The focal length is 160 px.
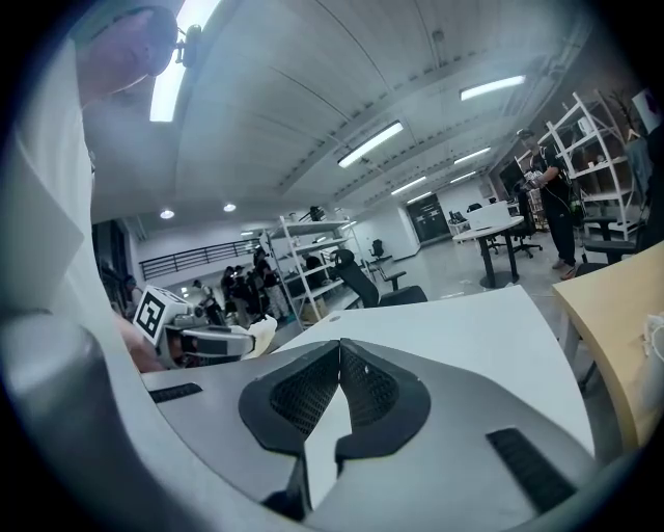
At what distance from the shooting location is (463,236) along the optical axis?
171.4 cm

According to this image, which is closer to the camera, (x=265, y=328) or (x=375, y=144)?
(x=265, y=328)

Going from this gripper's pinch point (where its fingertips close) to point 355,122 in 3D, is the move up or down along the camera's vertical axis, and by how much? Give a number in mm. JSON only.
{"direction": "up", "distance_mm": 2132}

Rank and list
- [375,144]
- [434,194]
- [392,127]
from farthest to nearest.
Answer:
[434,194] > [375,144] > [392,127]

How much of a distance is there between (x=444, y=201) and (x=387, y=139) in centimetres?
358.3

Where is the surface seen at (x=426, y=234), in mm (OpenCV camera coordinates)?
(3082, -1097, 5104)

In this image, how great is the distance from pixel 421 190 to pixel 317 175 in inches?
152.21

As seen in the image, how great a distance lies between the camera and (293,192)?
11.414ft

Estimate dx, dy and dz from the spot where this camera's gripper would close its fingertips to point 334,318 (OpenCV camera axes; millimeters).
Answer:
(-17, 197, 612)

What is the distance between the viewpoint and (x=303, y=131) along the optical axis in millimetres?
1827

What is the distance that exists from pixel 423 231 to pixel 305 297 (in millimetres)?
4728

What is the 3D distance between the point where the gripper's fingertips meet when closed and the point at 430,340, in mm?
328

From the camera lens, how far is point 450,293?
6.722ft

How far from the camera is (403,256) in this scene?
5059mm

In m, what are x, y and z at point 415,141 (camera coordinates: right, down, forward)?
(1.680, -2.738, 2.763)

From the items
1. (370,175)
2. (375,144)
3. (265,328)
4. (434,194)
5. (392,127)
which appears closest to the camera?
(265,328)

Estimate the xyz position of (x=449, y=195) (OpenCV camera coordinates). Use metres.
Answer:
(3.900, -2.464, 4.655)

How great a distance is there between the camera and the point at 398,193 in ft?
15.940

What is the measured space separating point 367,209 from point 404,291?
468.9 centimetres

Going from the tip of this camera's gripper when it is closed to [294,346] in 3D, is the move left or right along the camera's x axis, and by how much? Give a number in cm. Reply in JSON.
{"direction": "left", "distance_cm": 16.8}

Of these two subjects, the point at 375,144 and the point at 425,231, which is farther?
the point at 425,231

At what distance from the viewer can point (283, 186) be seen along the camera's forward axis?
2.904m

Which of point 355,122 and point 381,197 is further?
point 381,197

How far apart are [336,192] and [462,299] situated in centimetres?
454.5

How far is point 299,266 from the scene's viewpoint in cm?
232.7

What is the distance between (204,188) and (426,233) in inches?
244.04

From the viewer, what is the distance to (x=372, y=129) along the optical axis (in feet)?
6.805
